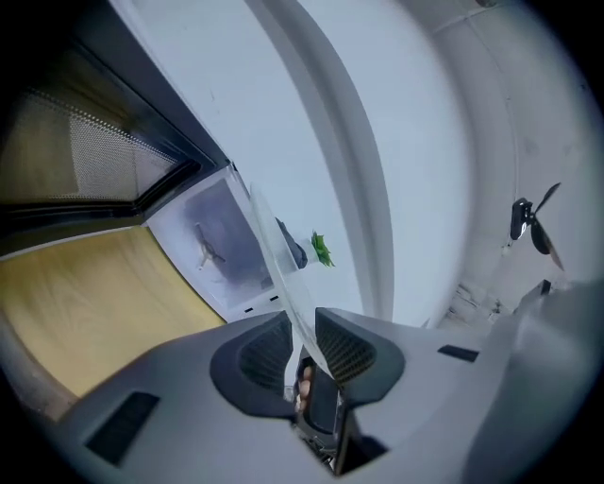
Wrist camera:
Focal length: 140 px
The camera's distance to the spot at (406, 212) is greater than its distance to the spot at (374, 127) by 11.9 centimetres.
Depth comparison of the spot at (384, 122) and the spot at (327, 220): the farther is the spot at (327, 220).
The spot at (267, 194) has a depth from the camera of 58.4 centimetres.
The camera sees the spot at (335, 216) at a depth of 66.8 centimetres.
